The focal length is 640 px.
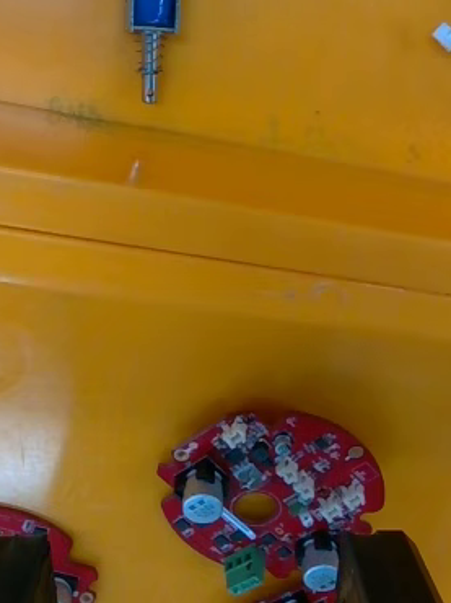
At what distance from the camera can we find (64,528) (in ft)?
0.919

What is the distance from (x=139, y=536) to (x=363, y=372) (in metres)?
0.121

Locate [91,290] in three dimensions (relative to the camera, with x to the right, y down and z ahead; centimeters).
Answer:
(-3.5, -0.3, 16.6)

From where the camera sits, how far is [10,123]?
7.60 inches

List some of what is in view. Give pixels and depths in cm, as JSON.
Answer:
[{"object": "round red circuit boards", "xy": [271, 501], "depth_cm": 28.0}]

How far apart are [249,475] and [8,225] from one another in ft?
0.508

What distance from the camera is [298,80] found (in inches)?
8.39

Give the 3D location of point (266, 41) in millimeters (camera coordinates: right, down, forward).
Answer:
(14, -86, 206)

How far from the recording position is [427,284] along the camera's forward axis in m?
0.177

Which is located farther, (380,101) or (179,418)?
(179,418)

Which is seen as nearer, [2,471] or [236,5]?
[236,5]

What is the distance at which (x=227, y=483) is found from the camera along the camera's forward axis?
26.7 centimetres

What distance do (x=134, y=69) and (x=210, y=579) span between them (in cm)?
22.6

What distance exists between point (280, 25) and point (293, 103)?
26mm

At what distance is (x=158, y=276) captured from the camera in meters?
0.166

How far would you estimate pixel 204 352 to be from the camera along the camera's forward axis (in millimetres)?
252

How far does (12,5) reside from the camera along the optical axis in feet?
0.629

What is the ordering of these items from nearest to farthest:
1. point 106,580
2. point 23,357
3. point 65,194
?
point 65,194, point 23,357, point 106,580
